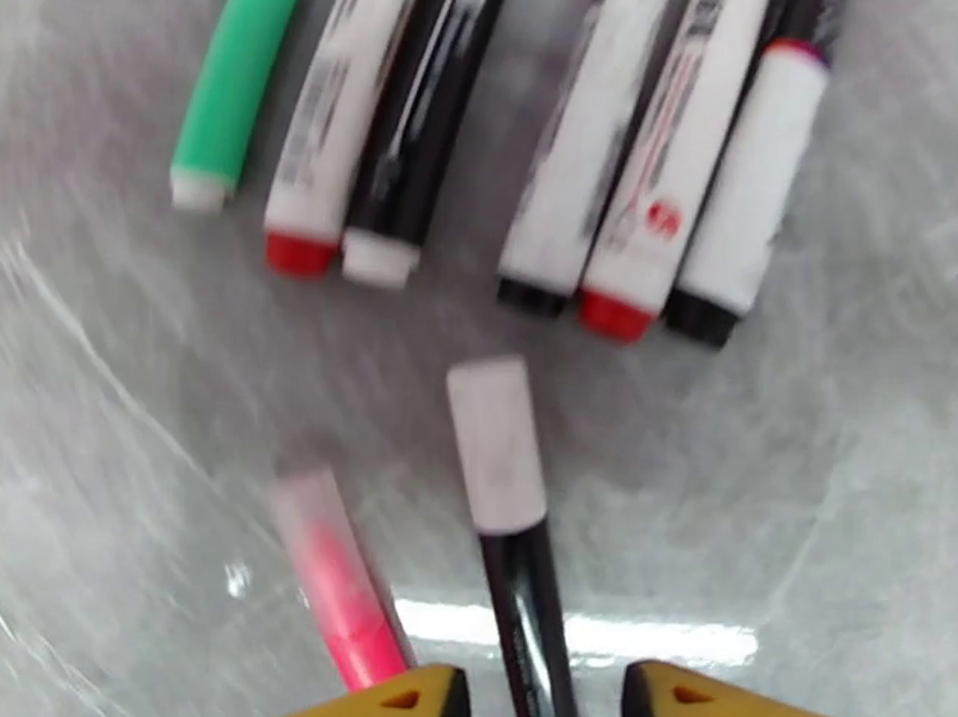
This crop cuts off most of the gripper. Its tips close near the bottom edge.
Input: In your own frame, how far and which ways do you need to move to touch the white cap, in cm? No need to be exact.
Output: left: 1, up: 2, forward: 4
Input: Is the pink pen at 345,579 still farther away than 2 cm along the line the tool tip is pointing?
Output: Yes
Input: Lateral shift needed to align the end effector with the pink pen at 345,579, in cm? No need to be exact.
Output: left: 5
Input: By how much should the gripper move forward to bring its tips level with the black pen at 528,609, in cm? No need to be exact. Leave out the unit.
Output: 3
